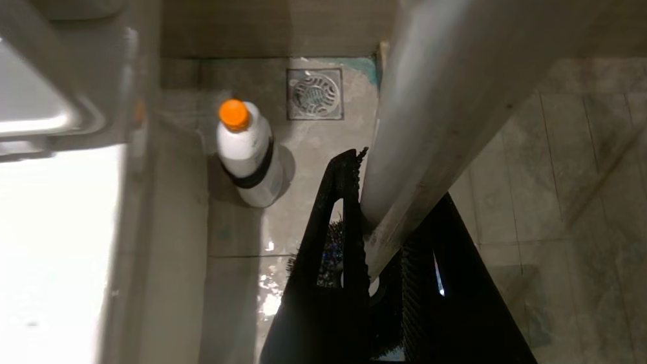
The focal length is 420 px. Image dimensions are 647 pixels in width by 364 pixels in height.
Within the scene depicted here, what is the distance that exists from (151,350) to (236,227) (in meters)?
0.257

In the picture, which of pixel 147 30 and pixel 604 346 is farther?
pixel 604 346

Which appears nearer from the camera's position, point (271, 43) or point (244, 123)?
point (244, 123)

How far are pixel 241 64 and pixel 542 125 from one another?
22.56 inches

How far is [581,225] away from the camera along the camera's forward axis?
697 millimetres

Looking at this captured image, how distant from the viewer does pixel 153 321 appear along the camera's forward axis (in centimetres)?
48.0

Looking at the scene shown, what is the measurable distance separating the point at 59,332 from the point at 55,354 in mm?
13

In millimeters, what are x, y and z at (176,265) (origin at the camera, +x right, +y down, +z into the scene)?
(-193, 109, 551)

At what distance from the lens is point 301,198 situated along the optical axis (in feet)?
2.350

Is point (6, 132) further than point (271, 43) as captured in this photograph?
No

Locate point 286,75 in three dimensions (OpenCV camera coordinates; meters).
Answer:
(-0.069, -0.200, 0.784)

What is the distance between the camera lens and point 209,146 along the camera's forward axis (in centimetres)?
74.0

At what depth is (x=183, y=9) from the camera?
662 mm

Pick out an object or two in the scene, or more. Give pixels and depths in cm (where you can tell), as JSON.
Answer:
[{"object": "handle", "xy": [440, 109]}, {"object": "orange cap", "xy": [234, 115], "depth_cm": 46.3}, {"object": "floor drain", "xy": [314, 94], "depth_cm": 77.6}]

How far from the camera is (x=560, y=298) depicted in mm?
660

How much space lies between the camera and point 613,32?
0.707 m

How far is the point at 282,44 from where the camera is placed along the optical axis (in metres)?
0.753

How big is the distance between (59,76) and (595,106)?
85.9 centimetres
